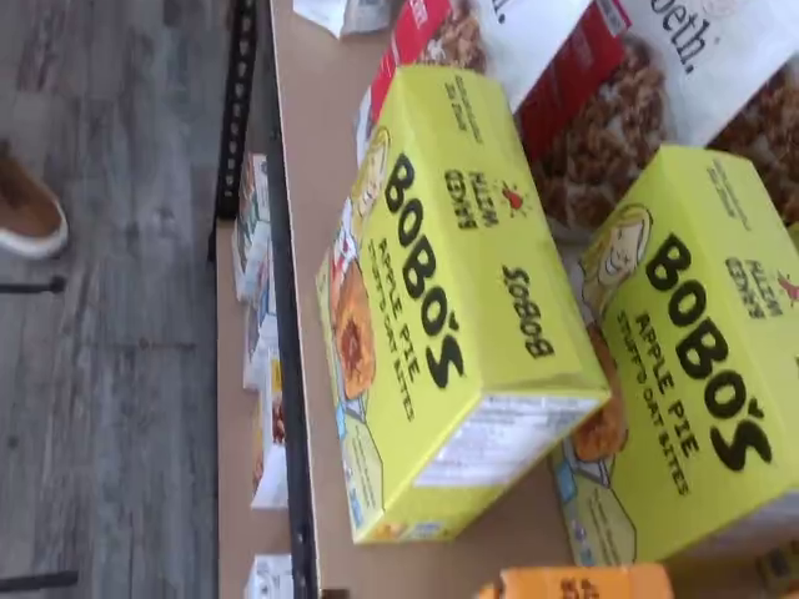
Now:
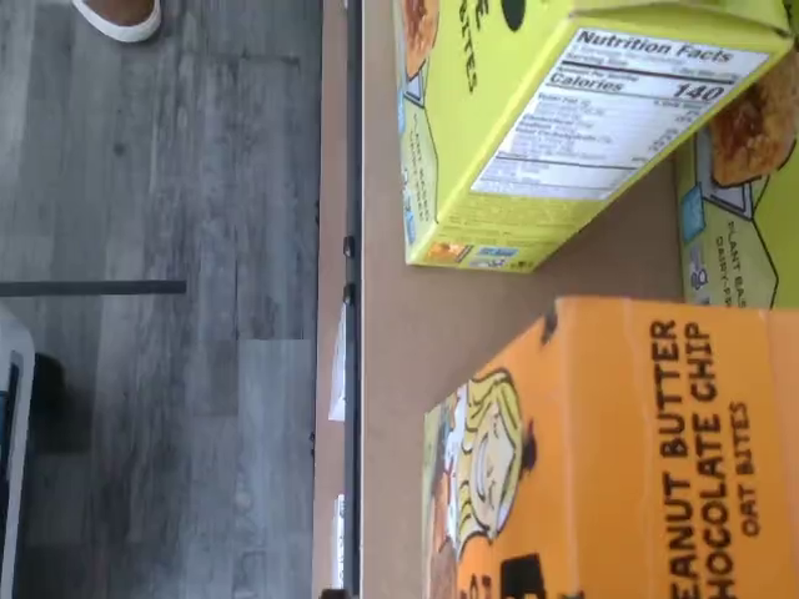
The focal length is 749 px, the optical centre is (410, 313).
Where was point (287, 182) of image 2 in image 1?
[184, 460]
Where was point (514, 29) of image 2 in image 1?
[441, 387]
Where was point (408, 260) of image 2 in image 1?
[355, 539]
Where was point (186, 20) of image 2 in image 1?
[85, 316]
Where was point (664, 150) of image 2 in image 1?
[544, 452]
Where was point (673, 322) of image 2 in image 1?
[574, 579]
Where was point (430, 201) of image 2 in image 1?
[376, 493]
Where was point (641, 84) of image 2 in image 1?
[525, 418]
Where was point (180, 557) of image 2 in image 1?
out of view
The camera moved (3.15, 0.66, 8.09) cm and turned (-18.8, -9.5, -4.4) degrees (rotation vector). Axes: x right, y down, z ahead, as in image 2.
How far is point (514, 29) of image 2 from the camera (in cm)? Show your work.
Match in image 1: (441, 387)
Lens distortion: small
Corrected for the turn = (441, 387) rotated by (18.8, 9.5, 4.4) degrees = (574, 144)
Disparity in y = 144 - 29 = 115 px
Pixels from centre = 144 - 313 = -169 px
Depth = (focal length * move down - pixels from centre * move ahead) / disparity = (749 * 0.66 - (-169) * 8.09) / 115 = (494.34 - (-1367.21)) / 115 = 1861.55 / 115 = 16.2 cm
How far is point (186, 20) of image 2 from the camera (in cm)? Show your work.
Match in image 1: (85, 316)
Lens distortion: small
Corrected for the turn = (85, 316) rotated by (18.8, 9.5, 4.4) degrees = (221, 47)
Disparity in x = 221 - 186 = 35 px
Pixels from centre = 221 - 410 = -189 px
Depth = (focal length * move right - pixels from centre * move ahead) / disparity = (749 * 3.15 - (-189) * 8.09) / 35 = (2359.35 - (-1529.01)) / 35 = 3888.36 / 35 = 111.1 cm
